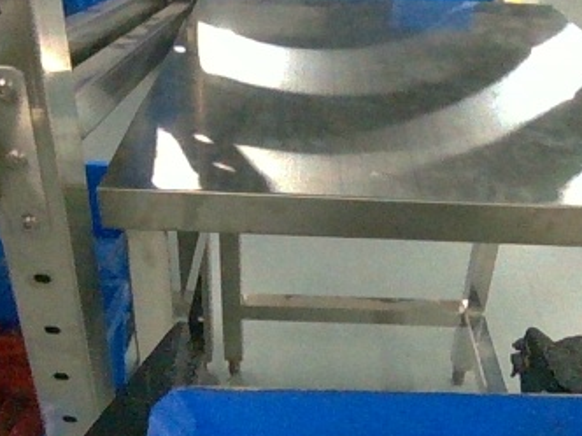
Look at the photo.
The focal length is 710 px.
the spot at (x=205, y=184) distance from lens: 57cm
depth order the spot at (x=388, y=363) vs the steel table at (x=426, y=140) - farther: the spot at (x=388, y=363)
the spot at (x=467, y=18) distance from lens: 104cm
